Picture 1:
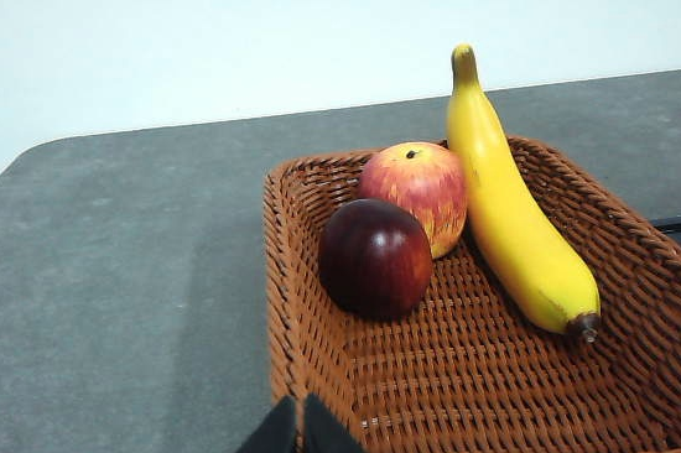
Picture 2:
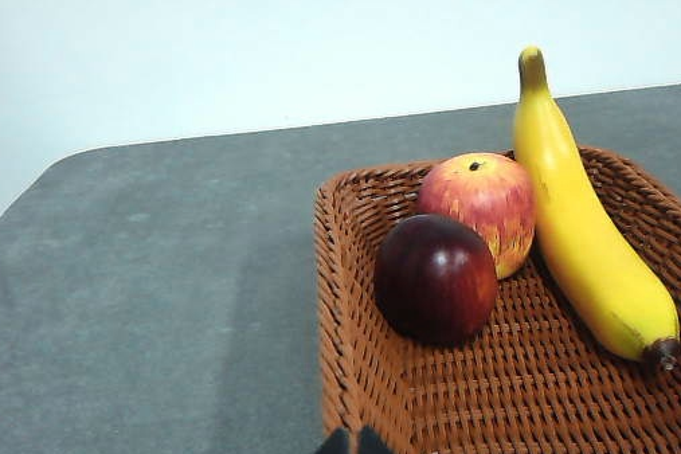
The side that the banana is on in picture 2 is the right.
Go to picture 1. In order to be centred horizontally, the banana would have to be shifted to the left.
